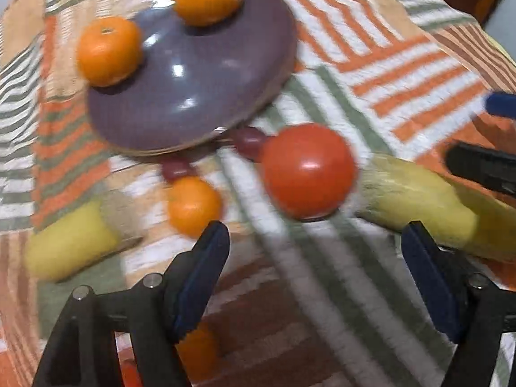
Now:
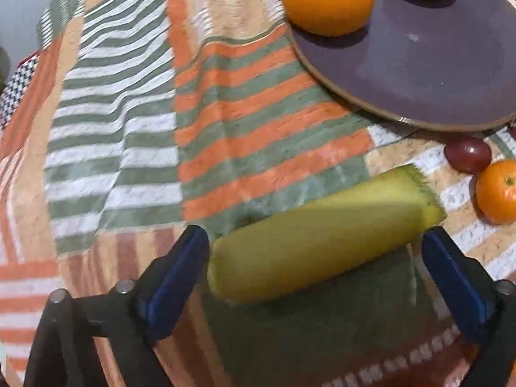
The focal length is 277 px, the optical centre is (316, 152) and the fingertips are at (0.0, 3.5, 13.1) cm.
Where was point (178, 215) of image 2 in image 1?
[30, 223]
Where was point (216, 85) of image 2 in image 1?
[43, 135]
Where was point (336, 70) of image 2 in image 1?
[106, 114]
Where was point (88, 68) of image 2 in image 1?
out of view
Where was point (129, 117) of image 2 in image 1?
[12, 158]
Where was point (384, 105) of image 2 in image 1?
[116, 140]
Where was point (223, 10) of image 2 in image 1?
[64, 71]
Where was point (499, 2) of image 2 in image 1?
[278, 8]
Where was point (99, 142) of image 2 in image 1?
out of view
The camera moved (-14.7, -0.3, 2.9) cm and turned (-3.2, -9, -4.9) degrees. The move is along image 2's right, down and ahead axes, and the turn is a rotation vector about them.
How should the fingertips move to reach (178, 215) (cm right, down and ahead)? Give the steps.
In image 1: (30, 223)
Lens distortion: too large to triangulate
Depth ≈ 13.8 cm
Right of the camera ≈ -7.8 cm
Down from the camera ≈ 3.5 cm
Offset = (right, down, depth) - fingertips = (-7.8, 3.5, 13.8) - (0.0, 3.5, 13.1) = (-7.8, 0.0, 0.7) cm
Between the fingers? no
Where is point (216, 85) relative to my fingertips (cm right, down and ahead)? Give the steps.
In image 1: (43, 135)
Lens distortion: too large to triangulate
Depth ≈ 15.7 cm
Right of the camera ≈ -6.1 cm
Down from the camera ≈ -4.1 cm
Offset = (right, down, depth) - fingertips = (-6.1, -4.1, 15.7) - (0.0, 3.5, 13.1) = (-6.1, -7.6, 2.6) cm
Between the fingers? no
